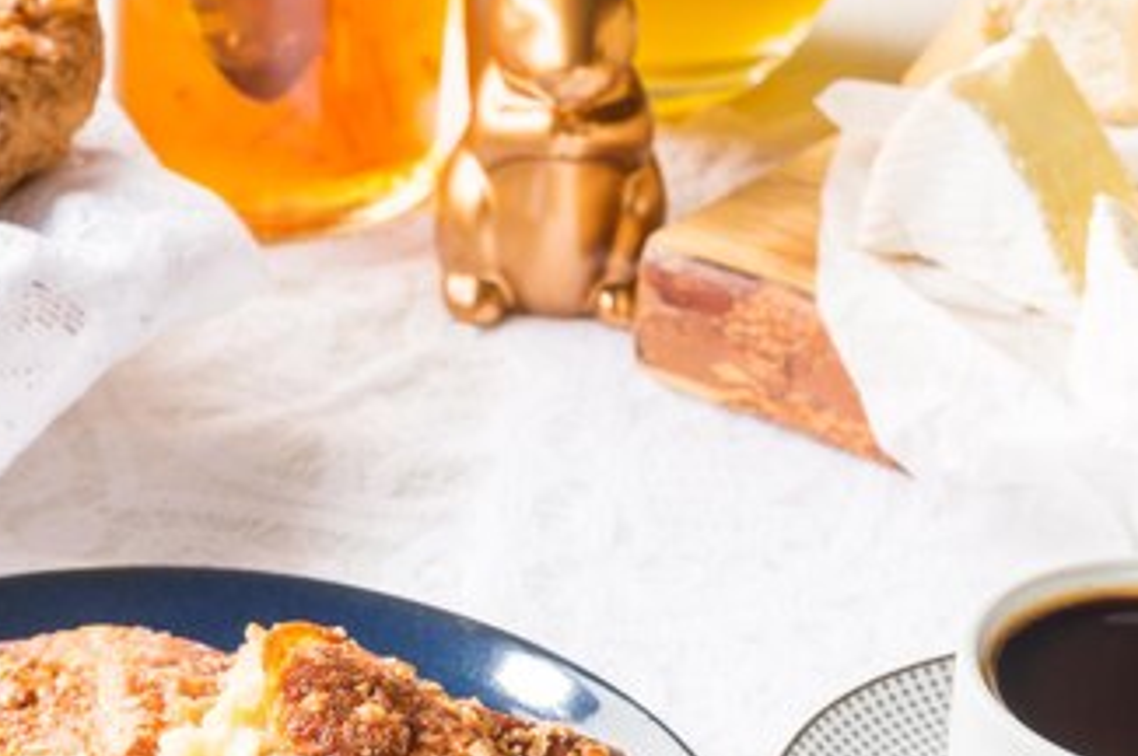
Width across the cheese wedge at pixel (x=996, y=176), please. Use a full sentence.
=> In reality, the cheese wedge at pixel (x=996, y=176) is 48 mm wide.
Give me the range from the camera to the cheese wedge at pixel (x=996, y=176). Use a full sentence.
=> The photo places the cheese wedge at pixel (x=996, y=176) at a depth of 881 mm.
